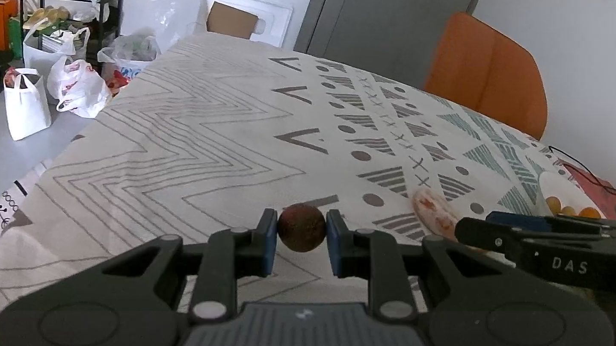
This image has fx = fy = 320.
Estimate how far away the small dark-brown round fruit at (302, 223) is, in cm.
14.4
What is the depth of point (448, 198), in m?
0.276
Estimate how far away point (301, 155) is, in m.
0.253
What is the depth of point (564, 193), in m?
0.325
